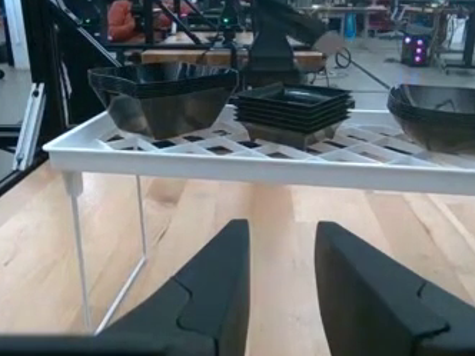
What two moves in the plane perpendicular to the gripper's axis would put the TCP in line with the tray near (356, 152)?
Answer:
Right: 6.3 centimeters; down: 3.7 centimeters.
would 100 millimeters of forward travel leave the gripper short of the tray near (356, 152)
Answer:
Yes.
